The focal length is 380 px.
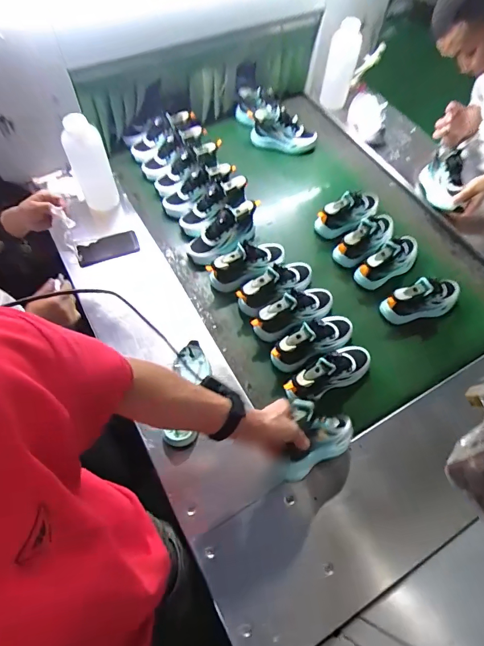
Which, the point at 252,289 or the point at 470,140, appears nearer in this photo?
the point at 252,289

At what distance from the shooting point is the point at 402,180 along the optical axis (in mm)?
1218

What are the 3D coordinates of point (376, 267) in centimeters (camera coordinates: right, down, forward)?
(34.5, -14.2, 98.6)

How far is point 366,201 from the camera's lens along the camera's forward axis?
112.0 cm

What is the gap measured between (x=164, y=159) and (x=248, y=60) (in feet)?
1.30

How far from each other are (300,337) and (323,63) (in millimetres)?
988

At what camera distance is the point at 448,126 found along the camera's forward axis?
1.21m

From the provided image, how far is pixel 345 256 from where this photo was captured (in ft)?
3.45

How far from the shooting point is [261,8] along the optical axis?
3.592 feet

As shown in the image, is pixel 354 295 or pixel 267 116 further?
pixel 267 116

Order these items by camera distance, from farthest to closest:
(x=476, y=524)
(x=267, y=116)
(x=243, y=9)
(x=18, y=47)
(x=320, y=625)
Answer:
(x=267, y=116), (x=243, y=9), (x=18, y=47), (x=476, y=524), (x=320, y=625)

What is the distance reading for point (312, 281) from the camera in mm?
1058

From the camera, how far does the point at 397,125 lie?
4.128 feet

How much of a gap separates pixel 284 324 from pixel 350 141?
735 mm

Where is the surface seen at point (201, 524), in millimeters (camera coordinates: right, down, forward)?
(-76, 383, 732)

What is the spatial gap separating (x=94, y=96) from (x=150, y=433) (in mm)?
988

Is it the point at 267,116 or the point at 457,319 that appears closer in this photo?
the point at 457,319

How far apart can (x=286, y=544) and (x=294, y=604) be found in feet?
0.30

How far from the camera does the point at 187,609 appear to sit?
80.0 centimetres

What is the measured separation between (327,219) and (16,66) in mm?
865

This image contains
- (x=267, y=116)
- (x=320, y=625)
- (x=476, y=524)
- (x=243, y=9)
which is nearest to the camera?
(x=320, y=625)

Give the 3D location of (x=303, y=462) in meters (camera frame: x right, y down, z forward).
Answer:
(0.106, 0.239, 0.659)

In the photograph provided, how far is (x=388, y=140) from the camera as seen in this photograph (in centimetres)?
128.1
